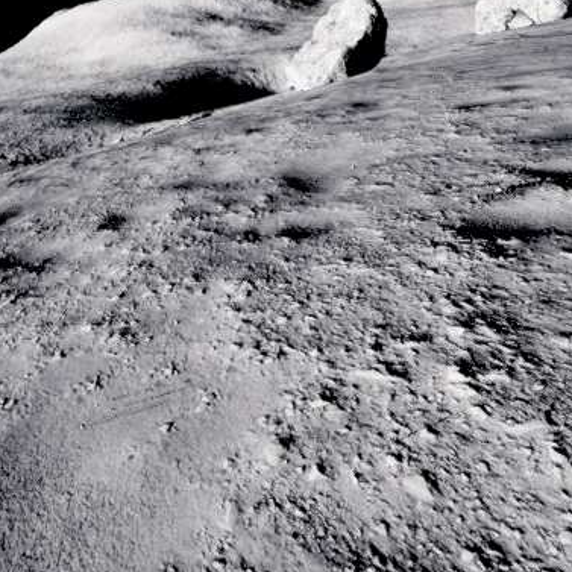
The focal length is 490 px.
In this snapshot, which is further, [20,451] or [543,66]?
[543,66]

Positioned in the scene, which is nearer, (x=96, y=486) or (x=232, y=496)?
(x=232, y=496)

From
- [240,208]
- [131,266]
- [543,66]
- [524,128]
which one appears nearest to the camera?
[131,266]

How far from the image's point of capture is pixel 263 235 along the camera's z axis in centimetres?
373

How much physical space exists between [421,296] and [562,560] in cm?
135

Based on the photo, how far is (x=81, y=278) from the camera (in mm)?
3672

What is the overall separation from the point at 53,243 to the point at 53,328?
2002 mm

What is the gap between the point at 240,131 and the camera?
8.59 meters

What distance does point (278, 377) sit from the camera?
2.17 m

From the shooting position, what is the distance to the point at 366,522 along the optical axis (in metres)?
1.50

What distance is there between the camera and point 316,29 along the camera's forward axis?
3222 cm

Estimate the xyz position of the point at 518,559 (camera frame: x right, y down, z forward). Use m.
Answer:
(0.59, 0.68, 1.33)

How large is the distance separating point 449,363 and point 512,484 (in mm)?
578

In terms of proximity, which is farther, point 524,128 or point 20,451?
point 524,128

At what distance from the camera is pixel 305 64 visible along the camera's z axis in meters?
29.9

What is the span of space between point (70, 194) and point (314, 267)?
16.8 feet

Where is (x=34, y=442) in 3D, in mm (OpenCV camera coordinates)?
(-1041, 630, 2107)

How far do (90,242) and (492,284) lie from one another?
3.52 meters

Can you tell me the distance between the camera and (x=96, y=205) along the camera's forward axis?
583 cm

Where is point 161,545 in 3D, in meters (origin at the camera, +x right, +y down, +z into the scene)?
(-0.37, 0.76, 1.57)

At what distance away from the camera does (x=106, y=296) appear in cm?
328

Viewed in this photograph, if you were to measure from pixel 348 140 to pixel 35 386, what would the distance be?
4.76 meters

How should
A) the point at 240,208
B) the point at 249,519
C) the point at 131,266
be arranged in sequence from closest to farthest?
the point at 249,519 → the point at 131,266 → the point at 240,208
